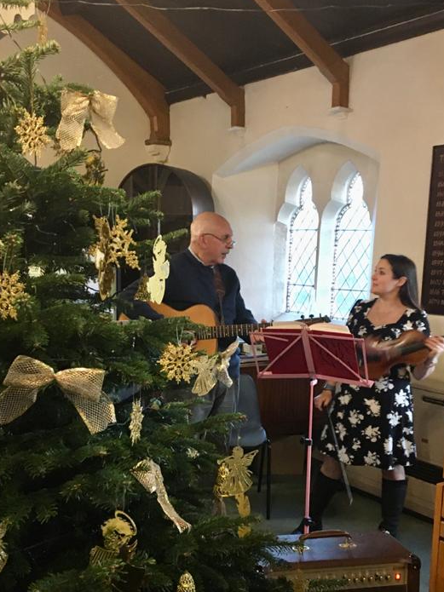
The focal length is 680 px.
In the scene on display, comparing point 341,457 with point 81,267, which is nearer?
point 81,267

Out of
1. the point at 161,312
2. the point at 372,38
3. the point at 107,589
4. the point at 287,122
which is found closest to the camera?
the point at 107,589

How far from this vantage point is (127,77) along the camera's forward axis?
615cm

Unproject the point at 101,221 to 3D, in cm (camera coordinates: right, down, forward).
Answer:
(-23, -14, 132)

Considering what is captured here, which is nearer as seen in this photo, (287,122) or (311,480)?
(311,480)

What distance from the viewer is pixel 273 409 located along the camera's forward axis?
4.09 meters

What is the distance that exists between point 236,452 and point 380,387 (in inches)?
65.3

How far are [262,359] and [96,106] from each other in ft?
10.2

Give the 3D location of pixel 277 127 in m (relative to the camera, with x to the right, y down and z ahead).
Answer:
(0.40, -1.21, 4.97)

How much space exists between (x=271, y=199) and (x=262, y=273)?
625mm

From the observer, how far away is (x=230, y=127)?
5.43 meters

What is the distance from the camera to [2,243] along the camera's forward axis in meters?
1.19

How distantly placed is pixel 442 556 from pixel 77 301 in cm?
129

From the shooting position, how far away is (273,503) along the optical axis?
3973 mm

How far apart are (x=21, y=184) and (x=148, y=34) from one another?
15.3ft

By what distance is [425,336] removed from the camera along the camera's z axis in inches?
118

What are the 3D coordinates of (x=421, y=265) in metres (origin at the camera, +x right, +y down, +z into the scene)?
(1.13, -0.17, 3.84)

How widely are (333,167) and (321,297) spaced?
0.97m

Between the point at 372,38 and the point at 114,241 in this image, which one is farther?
the point at 372,38

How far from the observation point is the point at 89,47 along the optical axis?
231 inches

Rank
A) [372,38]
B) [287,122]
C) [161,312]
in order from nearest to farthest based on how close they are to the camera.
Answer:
[161,312] → [372,38] → [287,122]

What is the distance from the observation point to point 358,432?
119 inches

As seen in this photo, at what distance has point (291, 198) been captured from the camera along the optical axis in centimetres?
562
